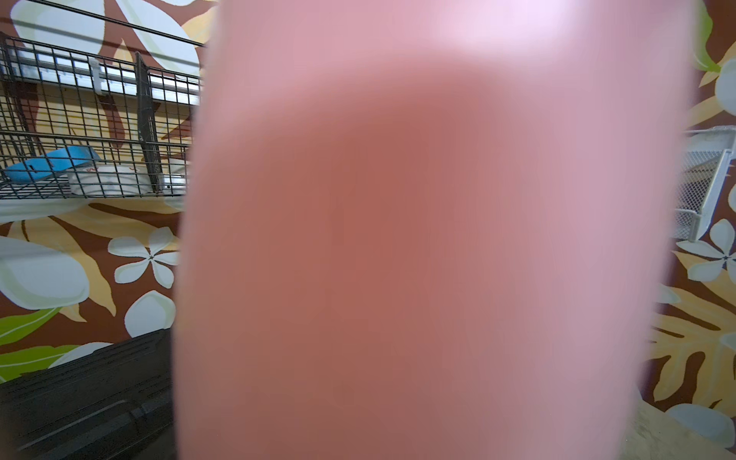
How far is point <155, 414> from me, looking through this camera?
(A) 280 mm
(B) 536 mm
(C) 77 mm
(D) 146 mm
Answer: A
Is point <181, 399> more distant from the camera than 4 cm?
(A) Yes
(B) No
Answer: A
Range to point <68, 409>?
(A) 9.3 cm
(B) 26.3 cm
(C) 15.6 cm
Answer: B
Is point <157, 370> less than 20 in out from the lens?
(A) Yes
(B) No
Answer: A
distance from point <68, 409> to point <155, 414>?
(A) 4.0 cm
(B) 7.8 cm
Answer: B
